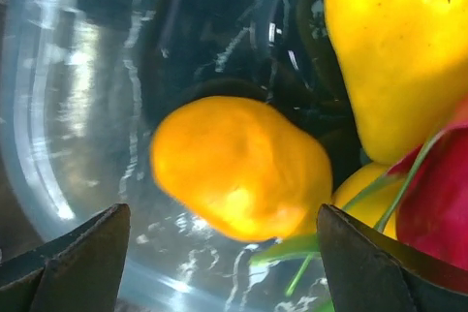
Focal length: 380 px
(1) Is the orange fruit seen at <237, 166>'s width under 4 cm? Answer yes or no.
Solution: No.
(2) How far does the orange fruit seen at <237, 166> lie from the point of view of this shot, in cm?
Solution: 16.3
